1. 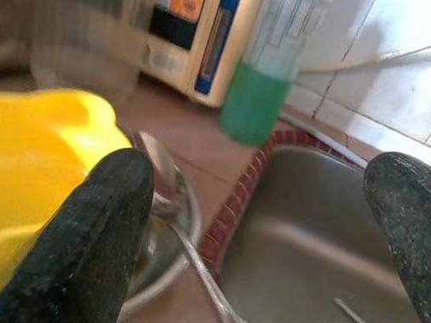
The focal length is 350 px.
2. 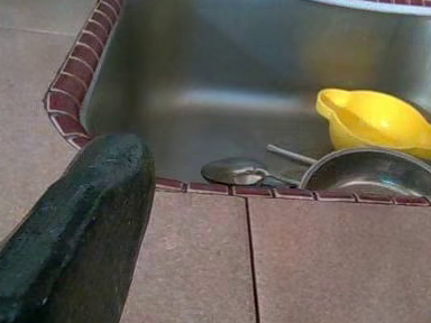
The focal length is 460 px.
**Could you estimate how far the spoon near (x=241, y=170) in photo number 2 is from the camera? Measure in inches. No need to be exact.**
around 18 inches

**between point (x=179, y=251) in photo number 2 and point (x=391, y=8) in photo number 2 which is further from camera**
point (x=391, y=8) in photo number 2

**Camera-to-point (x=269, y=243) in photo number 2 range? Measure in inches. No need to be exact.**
around 7 inches

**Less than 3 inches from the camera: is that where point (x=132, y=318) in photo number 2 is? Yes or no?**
no

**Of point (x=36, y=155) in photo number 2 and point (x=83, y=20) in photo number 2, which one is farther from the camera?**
point (x=83, y=20) in photo number 2

